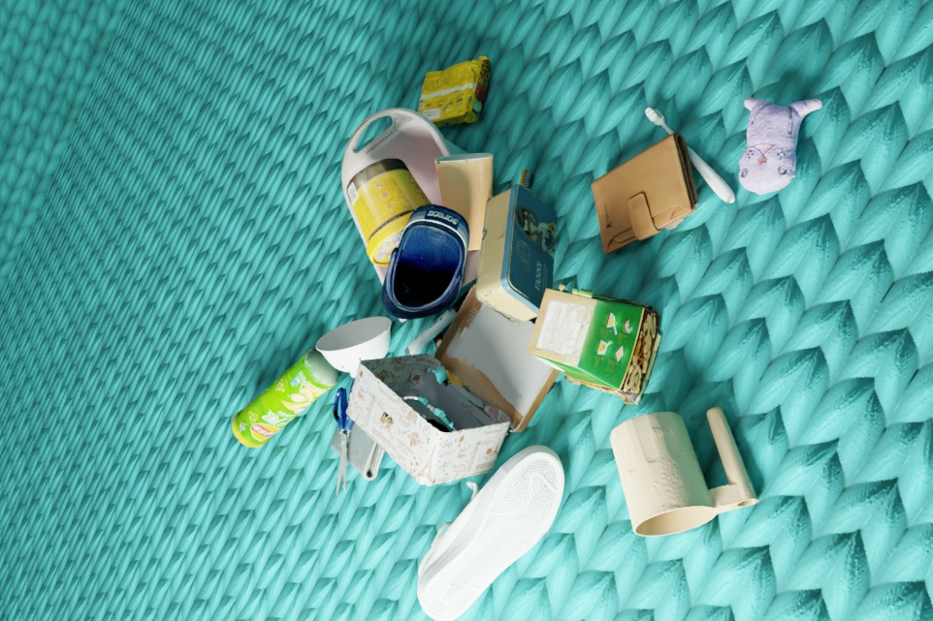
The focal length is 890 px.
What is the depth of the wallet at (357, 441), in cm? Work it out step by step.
Edge pixels: (335, 405), (373, 479)
Physical span parallel to the image plane ≈ 12.3 cm
Span in pixels = √((373 - 335)² + (479 - 405)²) = 83 px
Depth = focal length · physical span / span in pixels = 890 · 12.3 / 83 = 131.9 cm
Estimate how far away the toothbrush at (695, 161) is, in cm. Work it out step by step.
Edge pixels: (648, 107), (733, 202)
Physical span parallel to the image plane ≈ 14.8 cm
Span in pixels = √((733 - 648)² + (202 - 107)²) = 127 px
Depth = focal length · physical span / span in pixels = 890 · 14.8 / 127 = 103.7 cm
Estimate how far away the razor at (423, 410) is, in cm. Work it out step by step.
Edge pixels: (401, 382), (450, 432)
Physical span parallel to the image plane ≈ 9.8 cm
Span in pixels = √((450 - 401)² + (432 - 382)²) = 70 px
Depth = focal length · physical span / span in pixels = 890 · 9.8 / 70 = 124.6 cm
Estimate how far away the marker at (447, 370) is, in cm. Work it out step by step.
Edge pixels: (441, 333), (461, 387)
Physical span parallel to the image plane ≈ 8.1 cm
Span in pixels = √((461 - 441)² + (387 - 333)²) = 58 px
Depth = focal length · physical span / span in pixels = 890 · 8.1 / 58 = 124.3 cm
